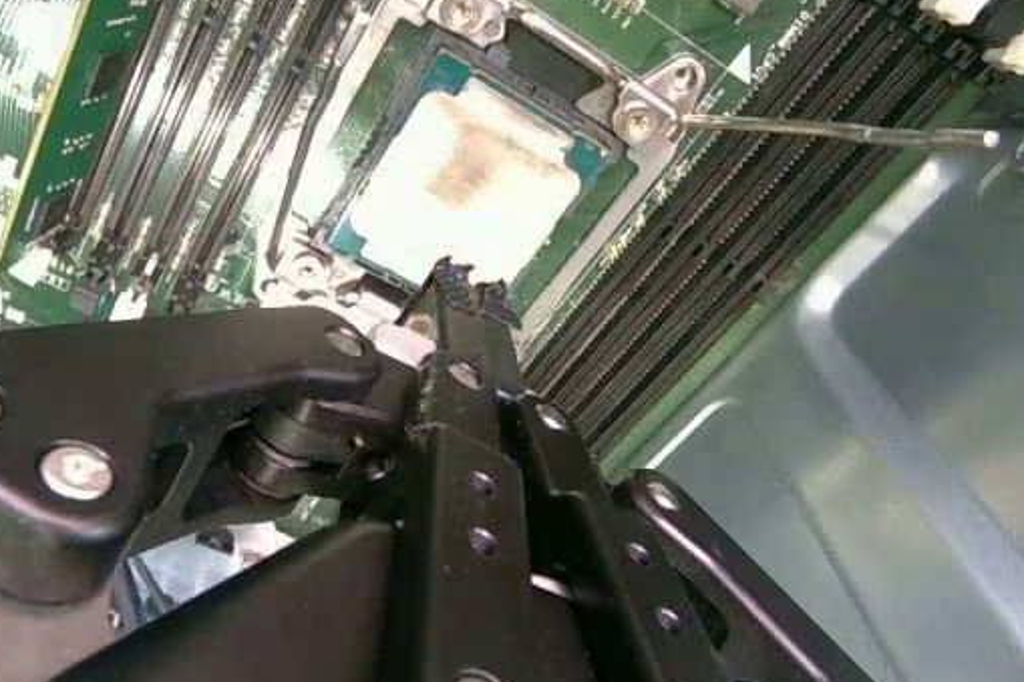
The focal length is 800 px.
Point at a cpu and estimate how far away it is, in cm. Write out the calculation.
Position in the image: (465, 182)
Endpoints: (409, 280), (524, 110)
Apparent size = √((524 − 409)² + (280 − 110)²) = 205 px
True size ≈ 4.8 cm
Distance = focal length × true size ÷ apparent size = 800 × 4.8 ÷ 205 = 18.7 cm
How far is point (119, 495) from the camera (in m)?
0.070
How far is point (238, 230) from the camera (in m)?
0.196
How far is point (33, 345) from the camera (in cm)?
8.0
